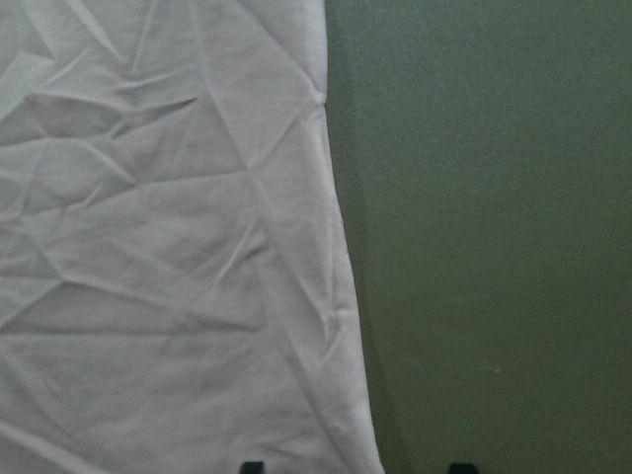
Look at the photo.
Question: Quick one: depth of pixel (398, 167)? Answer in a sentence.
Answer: The distance between the lens and pixel (398, 167) is 5.9in.

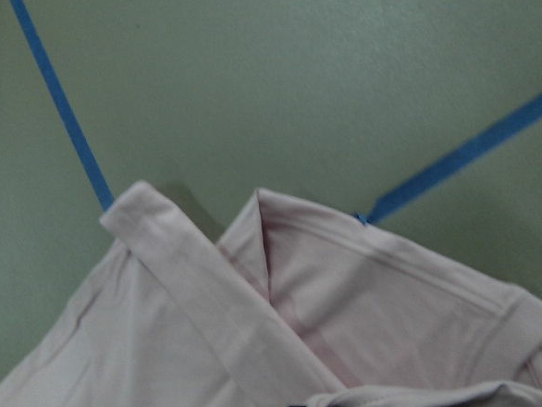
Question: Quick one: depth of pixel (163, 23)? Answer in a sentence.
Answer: The distance between the lens and pixel (163, 23) is 11.1in.

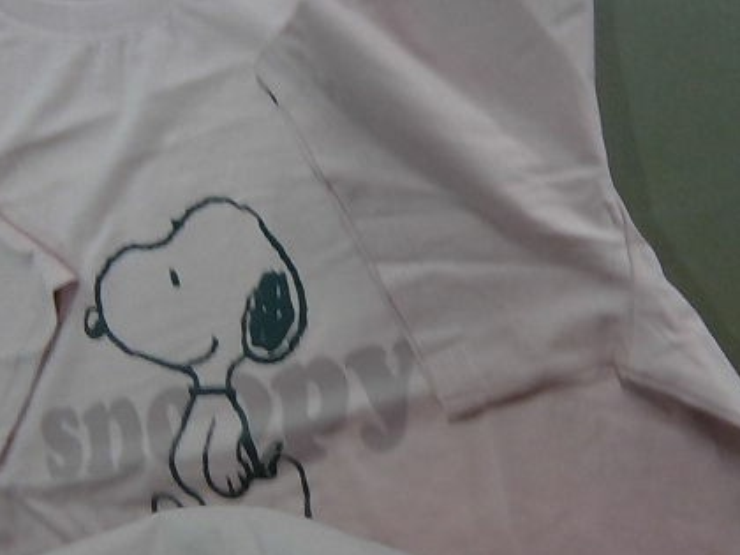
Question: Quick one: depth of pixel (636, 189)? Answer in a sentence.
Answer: The distance between the lens and pixel (636, 189) is 11.7in.

